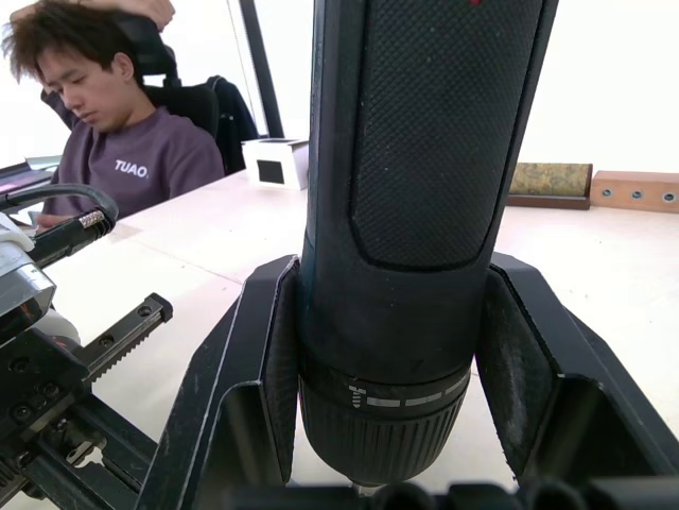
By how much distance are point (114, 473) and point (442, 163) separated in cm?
14.6

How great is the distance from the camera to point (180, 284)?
0.43m

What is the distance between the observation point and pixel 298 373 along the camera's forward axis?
8.8 cm

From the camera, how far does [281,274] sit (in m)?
0.08

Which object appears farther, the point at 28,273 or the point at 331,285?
the point at 28,273

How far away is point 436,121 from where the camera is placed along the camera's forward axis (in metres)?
0.06

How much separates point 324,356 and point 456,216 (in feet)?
0.12

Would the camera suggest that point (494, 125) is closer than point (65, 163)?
Yes

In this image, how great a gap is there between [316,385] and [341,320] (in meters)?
0.02

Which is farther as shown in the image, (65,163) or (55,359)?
(65,163)

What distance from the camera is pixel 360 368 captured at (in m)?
0.08

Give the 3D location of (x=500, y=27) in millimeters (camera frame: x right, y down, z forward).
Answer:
(21, -31, 57)

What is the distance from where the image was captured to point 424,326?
73 mm

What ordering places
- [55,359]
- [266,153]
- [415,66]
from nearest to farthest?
1. [415,66]
2. [55,359]
3. [266,153]

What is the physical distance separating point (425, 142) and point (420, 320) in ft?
0.10

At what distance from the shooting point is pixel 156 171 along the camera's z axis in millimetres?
928

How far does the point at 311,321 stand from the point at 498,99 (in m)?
0.05

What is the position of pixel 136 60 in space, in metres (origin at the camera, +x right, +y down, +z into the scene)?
(-0.488, -0.451, 0.969)

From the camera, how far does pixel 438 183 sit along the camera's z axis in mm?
63

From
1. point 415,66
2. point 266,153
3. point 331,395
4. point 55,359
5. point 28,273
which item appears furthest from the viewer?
point 266,153

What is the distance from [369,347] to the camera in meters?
0.07

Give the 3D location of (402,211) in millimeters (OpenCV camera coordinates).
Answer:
(9, -6, 64)

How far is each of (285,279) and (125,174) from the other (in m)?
0.99
